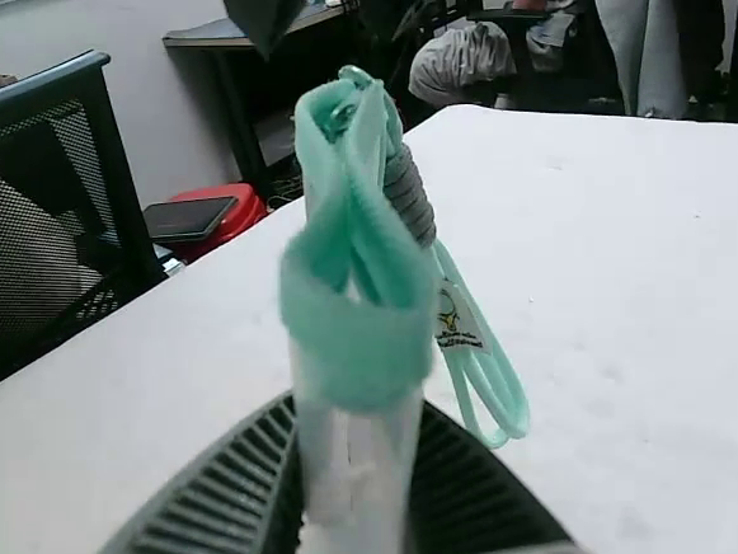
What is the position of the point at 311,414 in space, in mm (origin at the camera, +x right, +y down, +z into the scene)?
(-11, 26, 107)

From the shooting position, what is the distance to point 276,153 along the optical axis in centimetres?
252.2

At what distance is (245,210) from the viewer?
150.7 centimetres

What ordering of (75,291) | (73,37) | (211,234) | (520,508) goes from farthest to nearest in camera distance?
(73,37) → (211,234) → (75,291) → (520,508)

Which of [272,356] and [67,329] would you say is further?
[67,329]

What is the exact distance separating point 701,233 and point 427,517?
39.3 centimetres

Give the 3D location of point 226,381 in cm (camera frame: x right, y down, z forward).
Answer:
(-9.8, 7.2, 39.4)

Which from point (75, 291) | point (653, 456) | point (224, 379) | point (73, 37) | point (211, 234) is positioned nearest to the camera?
point (653, 456)

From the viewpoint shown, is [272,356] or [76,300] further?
[76,300]

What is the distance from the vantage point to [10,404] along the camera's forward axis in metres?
0.43

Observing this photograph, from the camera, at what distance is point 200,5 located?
2.33 meters

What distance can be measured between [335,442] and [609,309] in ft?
0.99

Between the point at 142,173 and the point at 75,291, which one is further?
the point at 142,173

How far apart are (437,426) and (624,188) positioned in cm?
42.9

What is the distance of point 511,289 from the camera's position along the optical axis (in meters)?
0.41

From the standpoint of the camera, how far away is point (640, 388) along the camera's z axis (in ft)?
1.02

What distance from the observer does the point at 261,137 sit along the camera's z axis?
2.45 m

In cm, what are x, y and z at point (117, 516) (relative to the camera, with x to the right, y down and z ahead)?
(-14.2, 13.5, 32.4)

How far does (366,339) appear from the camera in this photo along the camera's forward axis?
9.8cm

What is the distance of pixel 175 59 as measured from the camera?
230.7cm

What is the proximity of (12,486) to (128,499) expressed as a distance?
0.09 metres

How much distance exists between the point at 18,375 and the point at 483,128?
51.7cm

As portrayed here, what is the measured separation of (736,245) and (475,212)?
196mm
